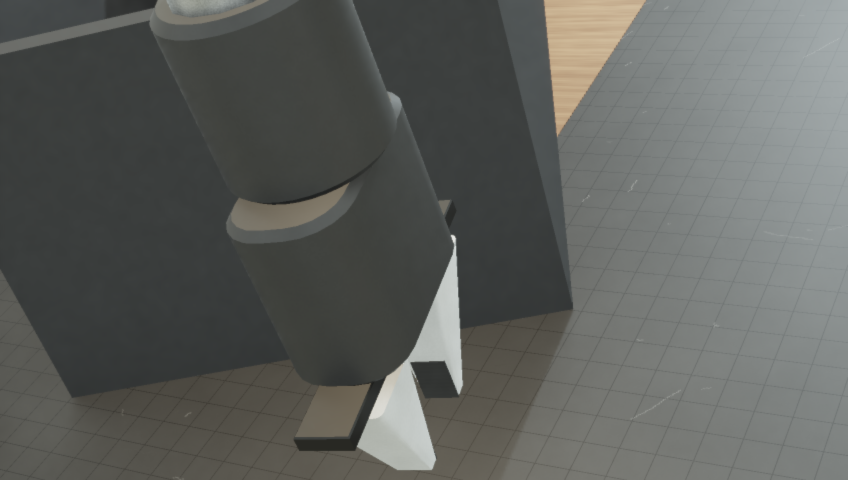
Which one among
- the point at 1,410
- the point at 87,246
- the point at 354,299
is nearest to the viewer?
the point at 354,299

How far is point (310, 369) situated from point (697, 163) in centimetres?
46.2

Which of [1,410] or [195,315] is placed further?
[1,410]

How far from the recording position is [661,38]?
0.940 meters

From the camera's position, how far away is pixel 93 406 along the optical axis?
763 millimetres

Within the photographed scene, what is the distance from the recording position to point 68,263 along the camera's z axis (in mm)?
715

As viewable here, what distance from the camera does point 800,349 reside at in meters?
0.653

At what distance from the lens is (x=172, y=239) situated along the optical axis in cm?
70.3

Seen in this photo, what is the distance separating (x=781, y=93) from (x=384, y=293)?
1.733ft

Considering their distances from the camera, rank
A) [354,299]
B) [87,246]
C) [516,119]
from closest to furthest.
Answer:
[354,299], [516,119], [87,246]

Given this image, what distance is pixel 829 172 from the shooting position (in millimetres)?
763

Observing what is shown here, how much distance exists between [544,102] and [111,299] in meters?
0.286

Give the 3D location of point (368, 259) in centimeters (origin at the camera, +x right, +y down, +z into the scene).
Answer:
(-1.6, 0.6, 37.9)

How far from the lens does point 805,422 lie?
2.015 ft

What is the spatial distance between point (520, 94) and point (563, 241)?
0.128m

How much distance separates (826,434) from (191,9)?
388mm

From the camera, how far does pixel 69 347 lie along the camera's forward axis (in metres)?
0.751

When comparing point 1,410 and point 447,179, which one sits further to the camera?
point 1,410

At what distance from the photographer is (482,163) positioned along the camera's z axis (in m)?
0.668

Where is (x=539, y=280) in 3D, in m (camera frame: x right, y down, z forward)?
(0.063, 0.022, 0.711)

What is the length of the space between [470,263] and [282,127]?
35.7cm

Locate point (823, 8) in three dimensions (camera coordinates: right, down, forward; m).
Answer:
(0.279, -0.162, 0.916)
